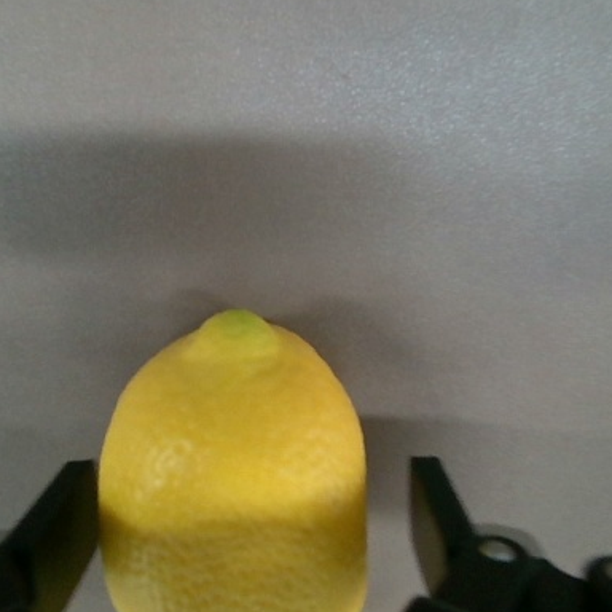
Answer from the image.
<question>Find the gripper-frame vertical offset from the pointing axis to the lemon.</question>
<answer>2.2 cm up</answer>
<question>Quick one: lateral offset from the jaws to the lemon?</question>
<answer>0.2 cm to the left</answer>
